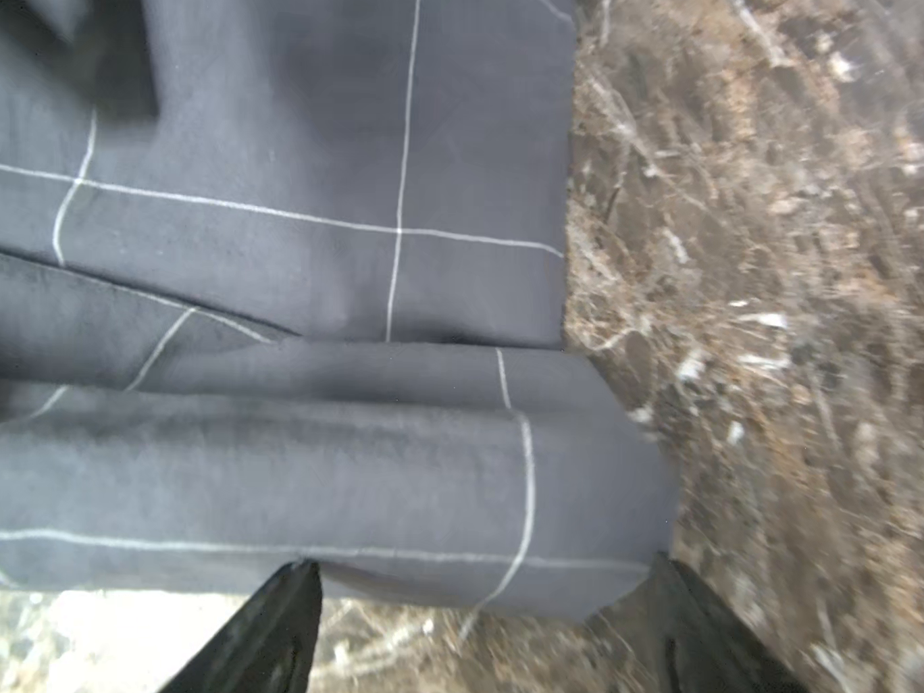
Query: To grab the fabric seen at <279, 270>, do I steer left or right? Use a full sentence.
Result: The fabric seen at <279, 270> is positioned to the gripper's left.
Query: In the direction the gripper is pointing, how far off is the fabric seen at <279, 270>? Use a full sentence.
Result: Along the gripper's pointing direction, the fabric seen at <279, 270> lies ahead of the fingertips by 66 mm.
Query: How far should the fingers shift up or down, in the wrist frame, to be in line with the fabric seen at <279, 270>? Use a full sentence.
Result: In gripper coordinates, the vertical delta from the gripper's pointing axis to the fabric seen at <279, 270> is 38 mm up.
